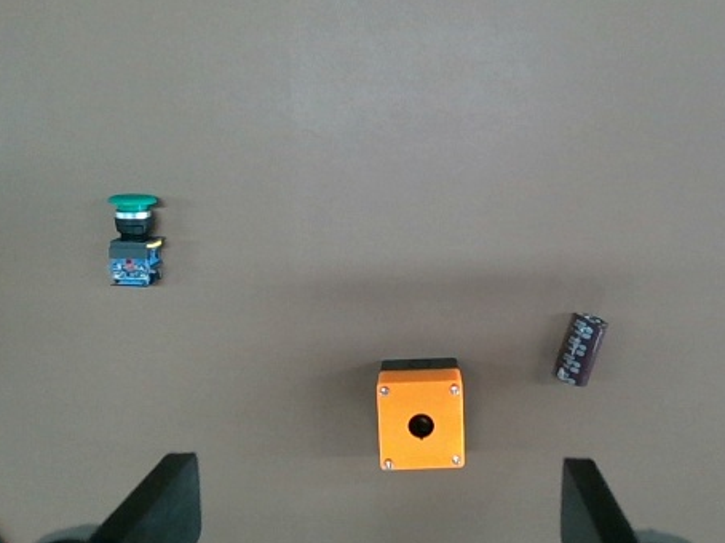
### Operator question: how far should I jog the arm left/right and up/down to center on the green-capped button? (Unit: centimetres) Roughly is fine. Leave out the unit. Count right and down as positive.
[-24, -6]

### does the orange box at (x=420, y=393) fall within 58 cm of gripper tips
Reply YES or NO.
YES

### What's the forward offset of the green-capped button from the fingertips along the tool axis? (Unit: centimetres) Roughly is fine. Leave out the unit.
37

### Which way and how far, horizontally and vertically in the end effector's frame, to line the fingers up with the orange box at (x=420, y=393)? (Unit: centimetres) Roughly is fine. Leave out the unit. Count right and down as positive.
[1, 10]

